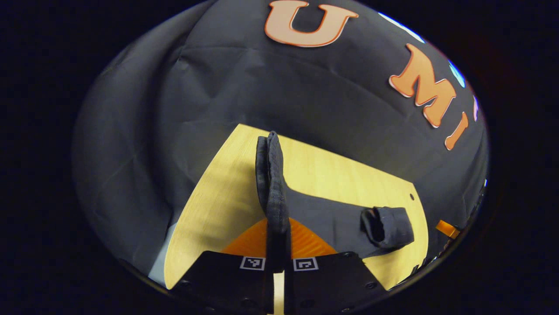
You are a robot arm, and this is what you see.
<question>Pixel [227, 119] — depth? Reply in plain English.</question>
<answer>The distance between the lens and pixel [227, 119] is 48.6 centimetres.</answer>
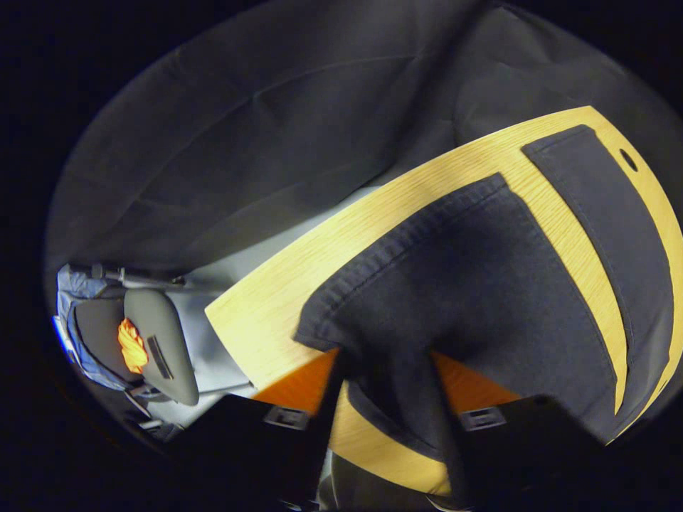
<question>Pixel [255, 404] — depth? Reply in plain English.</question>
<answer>The distance between the lens and pixel [255, 404] is 6.8 centimetres.</answer>
